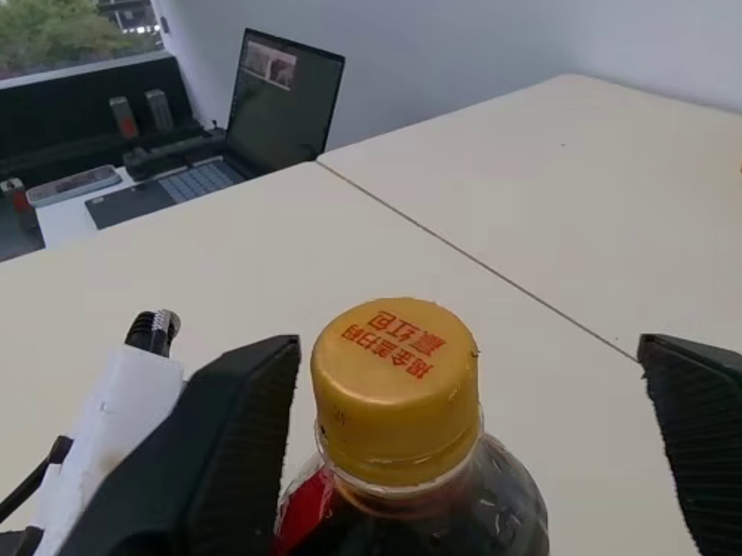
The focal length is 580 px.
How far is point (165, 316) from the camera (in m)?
0.139
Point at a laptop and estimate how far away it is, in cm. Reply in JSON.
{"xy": [287, 79], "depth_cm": 95.2}
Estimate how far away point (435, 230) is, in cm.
51.2
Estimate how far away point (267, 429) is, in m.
0.082
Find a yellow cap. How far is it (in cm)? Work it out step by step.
Location: (392, 361)
Endpoints: (392, 298), (399, 486)
Size in the image = sqrt((399 - 392)^2 + (486 - 298)^2) = 188 px
True size: about 3.0 cm
Distance from the camera = focal length * true size / size in the image = 580 * 3.0 / 188 = 9.3 cm
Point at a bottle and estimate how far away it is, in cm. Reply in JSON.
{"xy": [411, 546], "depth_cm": 10.2}
